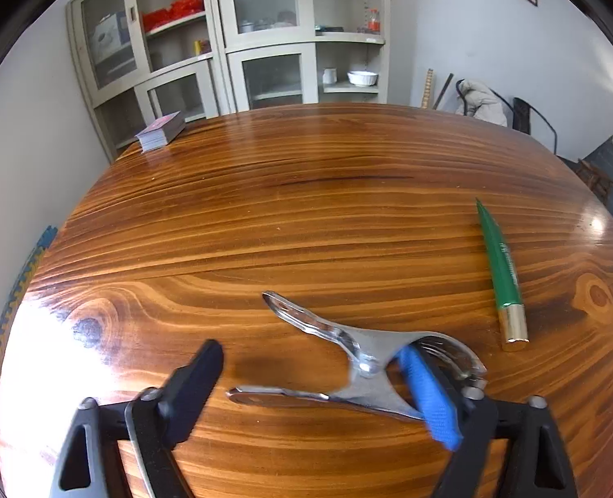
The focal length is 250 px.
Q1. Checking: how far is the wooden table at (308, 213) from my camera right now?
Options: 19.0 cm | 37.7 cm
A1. 19.0 cm

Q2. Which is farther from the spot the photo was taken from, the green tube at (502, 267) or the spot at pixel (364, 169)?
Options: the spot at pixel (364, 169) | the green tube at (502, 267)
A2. the spot at pixel (364, 169)

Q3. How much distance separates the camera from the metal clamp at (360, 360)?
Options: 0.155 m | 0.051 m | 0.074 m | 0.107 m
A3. 0.107 m

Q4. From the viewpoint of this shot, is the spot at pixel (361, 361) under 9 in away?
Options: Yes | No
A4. Yes

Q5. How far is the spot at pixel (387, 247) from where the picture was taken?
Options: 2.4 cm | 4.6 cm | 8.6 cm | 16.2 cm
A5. 16.2 cm

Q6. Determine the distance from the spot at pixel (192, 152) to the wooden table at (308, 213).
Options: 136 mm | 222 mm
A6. 222 mm

